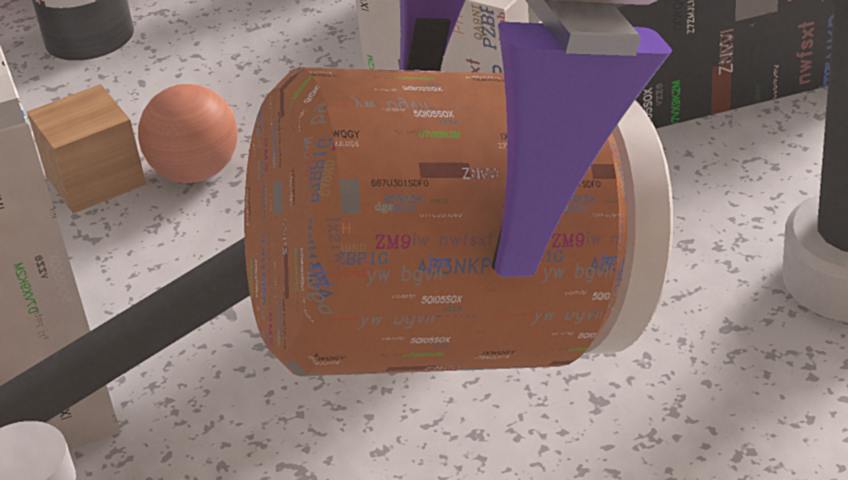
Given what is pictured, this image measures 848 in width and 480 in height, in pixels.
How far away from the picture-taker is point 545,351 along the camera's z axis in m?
0.46

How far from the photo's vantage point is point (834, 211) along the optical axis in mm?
771

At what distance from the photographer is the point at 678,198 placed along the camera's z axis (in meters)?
0.88

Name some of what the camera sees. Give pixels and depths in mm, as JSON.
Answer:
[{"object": "ball", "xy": [187, 133], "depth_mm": 894}]

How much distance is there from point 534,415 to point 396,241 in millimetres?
352

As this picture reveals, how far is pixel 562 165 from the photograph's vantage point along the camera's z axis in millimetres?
407

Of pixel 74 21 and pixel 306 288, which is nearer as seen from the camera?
pixel 306 288

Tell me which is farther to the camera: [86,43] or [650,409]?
[86,43]

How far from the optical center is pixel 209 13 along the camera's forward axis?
42.62 inches

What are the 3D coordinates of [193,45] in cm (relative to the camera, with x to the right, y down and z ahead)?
(-15.1, -12.7, 105.2)

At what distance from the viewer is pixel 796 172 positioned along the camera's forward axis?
0.89 meters

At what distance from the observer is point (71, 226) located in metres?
0.91

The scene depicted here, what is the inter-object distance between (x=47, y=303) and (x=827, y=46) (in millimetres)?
476

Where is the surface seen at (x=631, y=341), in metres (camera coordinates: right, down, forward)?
(0.061, 0.030, 0.477)

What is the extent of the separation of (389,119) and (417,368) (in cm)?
7.4

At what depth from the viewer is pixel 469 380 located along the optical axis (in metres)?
0.78

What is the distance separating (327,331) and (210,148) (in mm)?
485

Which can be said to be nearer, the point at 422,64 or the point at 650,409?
the point at 422,64
